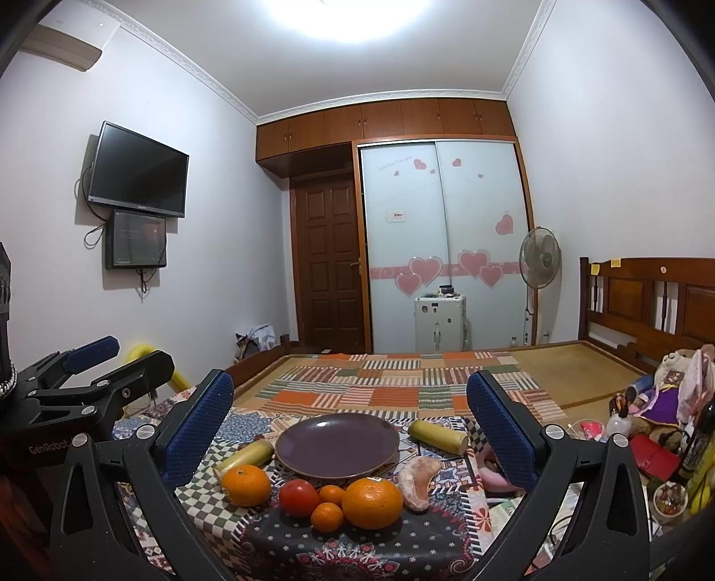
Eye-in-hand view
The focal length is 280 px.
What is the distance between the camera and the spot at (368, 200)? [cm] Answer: About 232.3 cm from the camera.
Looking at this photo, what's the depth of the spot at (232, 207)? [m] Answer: About 2.129 m.
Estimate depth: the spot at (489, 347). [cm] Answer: The camera is 215.6 cm from the spot at (489, 347).
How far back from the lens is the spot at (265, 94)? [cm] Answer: Roughly 197.5 cm from the viewpoint.
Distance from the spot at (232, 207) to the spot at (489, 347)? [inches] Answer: That's roughly 99.2 in.
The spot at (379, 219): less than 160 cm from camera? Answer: Nope.
